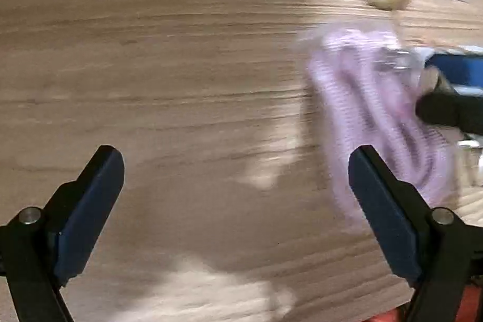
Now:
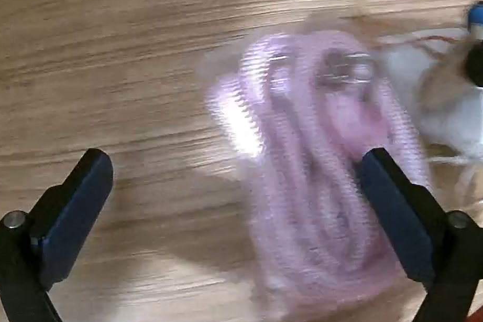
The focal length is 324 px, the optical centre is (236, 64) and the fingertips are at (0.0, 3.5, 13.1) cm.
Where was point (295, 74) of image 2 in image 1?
[360, 58]
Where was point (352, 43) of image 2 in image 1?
[397, 43]
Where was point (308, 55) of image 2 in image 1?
[368, 46]
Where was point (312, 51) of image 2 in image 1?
[370, 43]
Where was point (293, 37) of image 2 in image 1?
[357, 32]
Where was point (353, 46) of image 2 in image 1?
[398, 45]
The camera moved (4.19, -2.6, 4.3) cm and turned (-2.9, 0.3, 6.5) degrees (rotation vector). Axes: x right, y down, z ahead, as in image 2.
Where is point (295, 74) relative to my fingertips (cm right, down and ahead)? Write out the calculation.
Match in image 1: (360, 58)
Lens distortion: too large to triangulate
Depth ≈ 12.9 cm
Right of the camera = (x − centre x) × depth ÷ focal length = (295 − 236) × 12.9 ÷ 324 = 2.3 cm
Down from the camera = (y − centre y) × depth ÷ focal length = (74 − 64) × 12.9 ÷ 324 = 0.4 cm
Offset = (right, down, depth) − fingertips = (2.3, 0.4, 12.9) − (0.0, 3.5, 13.1) = (2.3, -3.1, -0.2) cm
Between the fingers? no
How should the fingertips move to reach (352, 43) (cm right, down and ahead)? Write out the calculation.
Match in image 1: (397, 43)
Lens distortion: too large to triangulate
Depth ≈ 14.1 cm
Right of the camera ≈ 5.3 cm
Down from the camera ≈ -1.0 cm
Offset = (right, down, depth) − fingertips = (5.3, -1.0, 14.1) − (0.0, 3.5, 13.1) = (5.3, -4.5, 1.0) cm
Between the fingers? no
